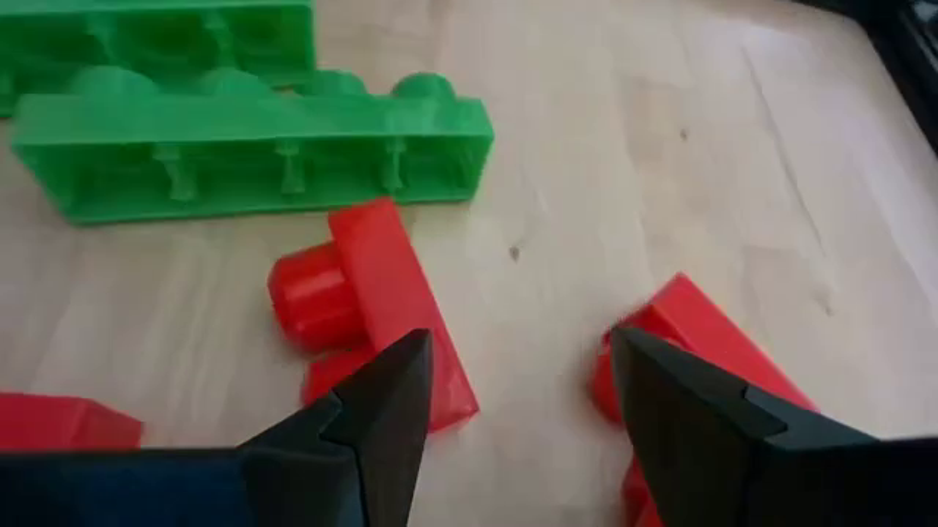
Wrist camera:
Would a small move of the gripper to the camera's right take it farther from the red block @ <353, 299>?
yes
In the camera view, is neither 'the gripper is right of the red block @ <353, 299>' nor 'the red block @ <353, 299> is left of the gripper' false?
yes
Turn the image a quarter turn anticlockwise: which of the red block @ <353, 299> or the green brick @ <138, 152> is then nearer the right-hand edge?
the red block
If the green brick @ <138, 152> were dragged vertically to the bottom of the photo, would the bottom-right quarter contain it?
no
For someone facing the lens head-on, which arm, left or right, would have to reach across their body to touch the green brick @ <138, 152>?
left
